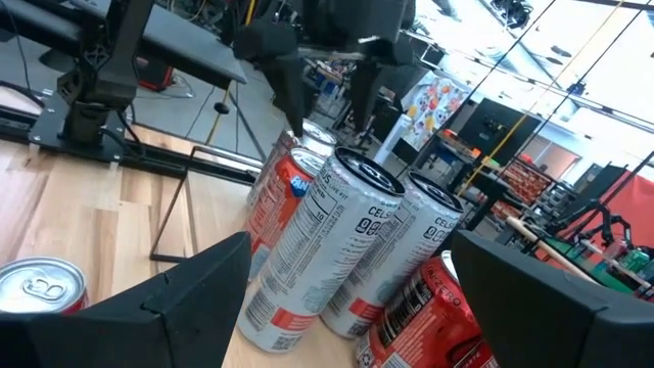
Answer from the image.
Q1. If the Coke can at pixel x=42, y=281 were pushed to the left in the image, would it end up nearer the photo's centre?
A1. No

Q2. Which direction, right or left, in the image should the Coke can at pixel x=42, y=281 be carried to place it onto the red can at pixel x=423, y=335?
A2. Right

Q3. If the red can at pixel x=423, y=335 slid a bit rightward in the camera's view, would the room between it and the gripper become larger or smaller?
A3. Larger

